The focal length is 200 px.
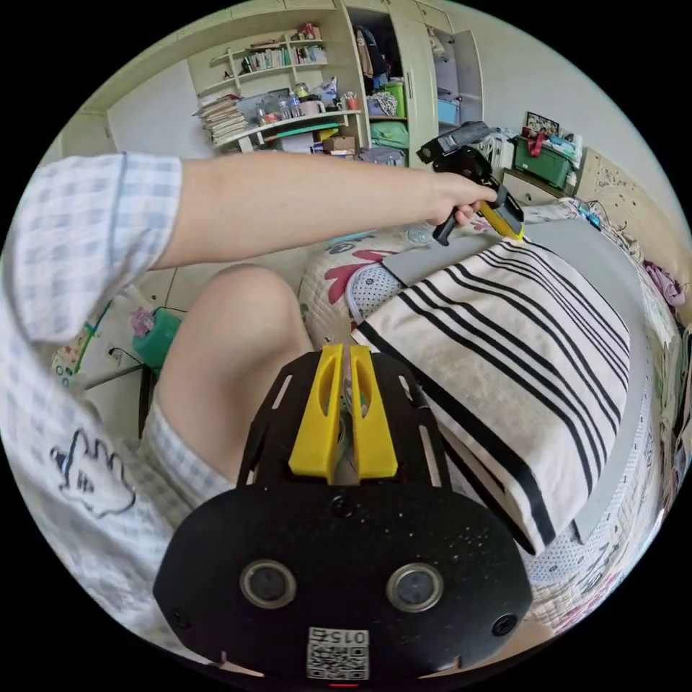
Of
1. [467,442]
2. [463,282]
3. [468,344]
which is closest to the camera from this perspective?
[467,442]

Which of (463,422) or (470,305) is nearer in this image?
(463,422)

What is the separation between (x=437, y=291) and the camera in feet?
0.697

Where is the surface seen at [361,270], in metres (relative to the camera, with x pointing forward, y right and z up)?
(0.271, 0.023, 0.110)

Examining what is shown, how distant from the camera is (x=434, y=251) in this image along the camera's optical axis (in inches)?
10.67

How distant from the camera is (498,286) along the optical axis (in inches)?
7.87

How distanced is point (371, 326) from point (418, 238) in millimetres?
222

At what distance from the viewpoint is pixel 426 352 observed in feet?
0.568

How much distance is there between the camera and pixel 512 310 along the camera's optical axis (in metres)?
0.172

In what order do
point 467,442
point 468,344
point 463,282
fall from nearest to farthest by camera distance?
point 467,442 → point 468,344 → point 463,282

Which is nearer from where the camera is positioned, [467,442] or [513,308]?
[467,442]

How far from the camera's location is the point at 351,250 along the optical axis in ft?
1.034

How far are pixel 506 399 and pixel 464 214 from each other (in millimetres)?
260

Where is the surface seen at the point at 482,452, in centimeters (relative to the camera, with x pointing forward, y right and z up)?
(11.7, 10.0, -7.4)

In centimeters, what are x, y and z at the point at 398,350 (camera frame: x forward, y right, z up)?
(18.2, 4.9, -0.1)

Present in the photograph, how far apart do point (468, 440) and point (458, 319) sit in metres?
0.115

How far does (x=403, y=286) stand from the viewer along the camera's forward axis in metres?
0.240

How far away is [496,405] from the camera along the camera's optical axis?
0.423 feet

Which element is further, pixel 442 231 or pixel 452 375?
pixel 442 231

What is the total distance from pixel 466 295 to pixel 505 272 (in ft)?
0.301

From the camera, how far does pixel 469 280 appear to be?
0.219 metres

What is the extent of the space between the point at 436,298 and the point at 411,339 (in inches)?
2.63

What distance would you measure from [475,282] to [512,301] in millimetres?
54
